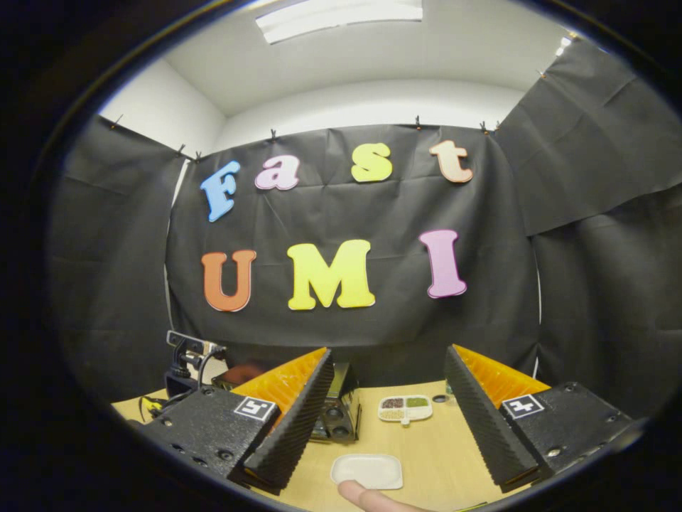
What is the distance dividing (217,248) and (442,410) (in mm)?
1186

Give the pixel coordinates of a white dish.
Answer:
[367,471]

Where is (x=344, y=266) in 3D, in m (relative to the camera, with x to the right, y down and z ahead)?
(0.013, 0.049, 0.953)

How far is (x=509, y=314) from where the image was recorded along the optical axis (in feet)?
2.52

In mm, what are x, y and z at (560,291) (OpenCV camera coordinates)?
(866, 164, 589)

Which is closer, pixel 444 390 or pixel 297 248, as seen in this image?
pixel 444 390

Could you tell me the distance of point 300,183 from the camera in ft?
3.40

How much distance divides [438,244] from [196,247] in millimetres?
1182

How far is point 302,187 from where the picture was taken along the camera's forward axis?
1.03 metres

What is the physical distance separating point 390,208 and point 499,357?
3.038ft

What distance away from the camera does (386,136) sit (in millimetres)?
1058

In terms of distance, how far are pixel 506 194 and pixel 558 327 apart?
2.523 ft

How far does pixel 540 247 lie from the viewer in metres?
0.72

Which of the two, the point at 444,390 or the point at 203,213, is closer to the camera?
the point at 444,390

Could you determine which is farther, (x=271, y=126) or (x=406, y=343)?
(x=271, y=126)

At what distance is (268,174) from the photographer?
3.437 feet

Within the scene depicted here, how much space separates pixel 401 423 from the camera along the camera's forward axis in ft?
1.52

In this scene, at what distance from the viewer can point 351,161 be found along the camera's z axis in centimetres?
103.6
